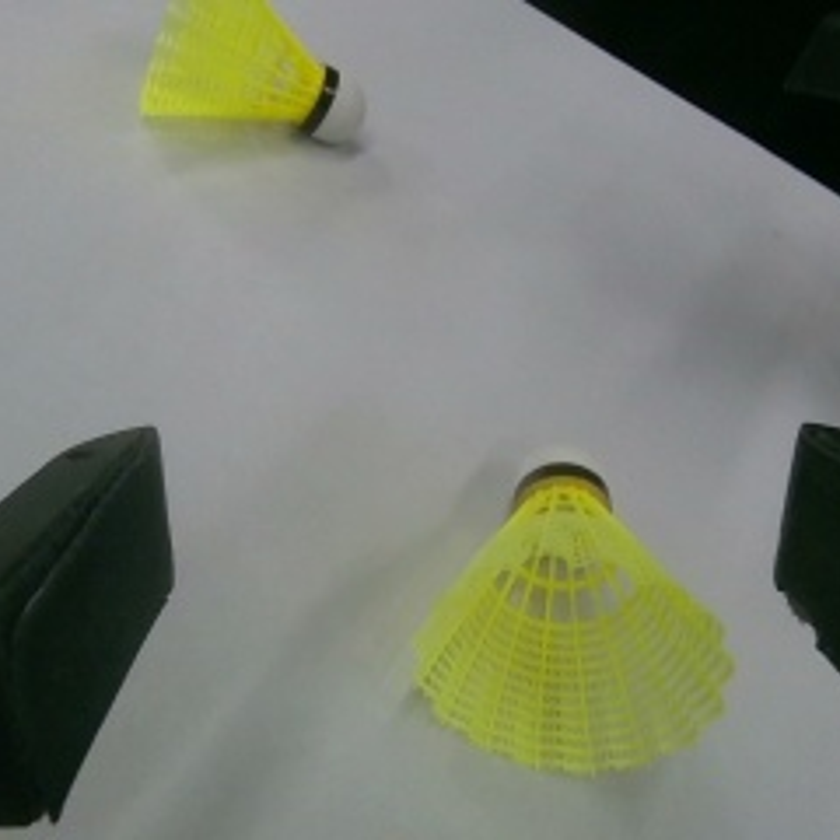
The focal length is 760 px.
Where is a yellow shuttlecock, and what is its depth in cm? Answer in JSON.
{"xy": [575, 666], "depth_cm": 19.2}
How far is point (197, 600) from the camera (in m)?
0.179
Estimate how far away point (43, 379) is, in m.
0.203
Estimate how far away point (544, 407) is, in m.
0.255
